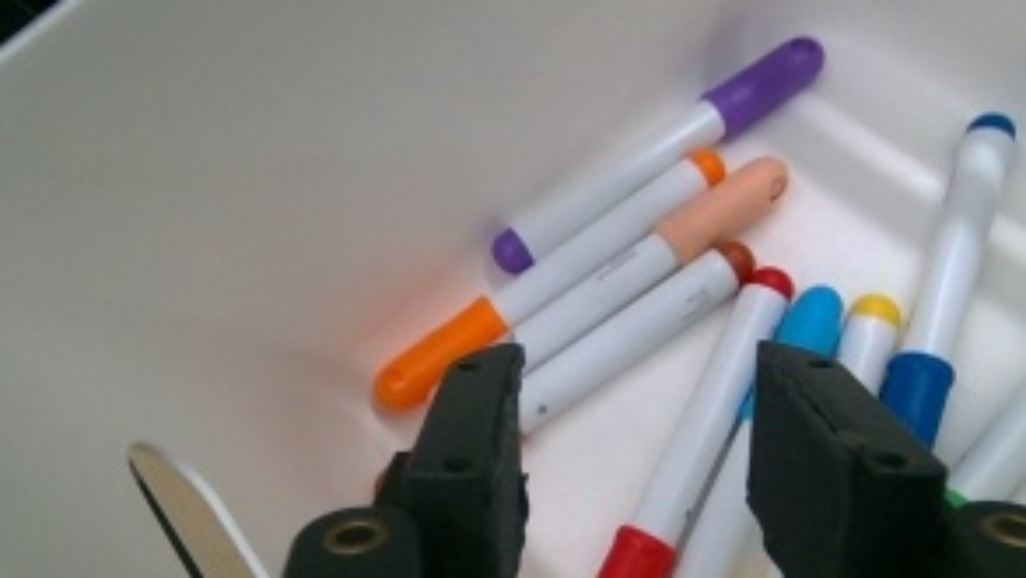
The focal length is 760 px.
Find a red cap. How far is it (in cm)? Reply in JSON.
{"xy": [639, 565], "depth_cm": 20.0}
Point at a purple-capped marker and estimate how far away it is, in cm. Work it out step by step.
Location: (768, 82)
Endpoints: (493, 258), (821, 49)
Size in the image = √((821 - 493)² + (258 - 49)²) = 389 px
True size ≈ 13.0 cm
Distance = focal length · true size / size in the image = 760 · 13.0 / 389 = 25.4 cm
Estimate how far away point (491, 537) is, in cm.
7.3
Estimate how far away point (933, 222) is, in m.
0.238
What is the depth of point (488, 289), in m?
0.249
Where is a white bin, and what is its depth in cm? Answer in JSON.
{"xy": [201, 194], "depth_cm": 17.0}
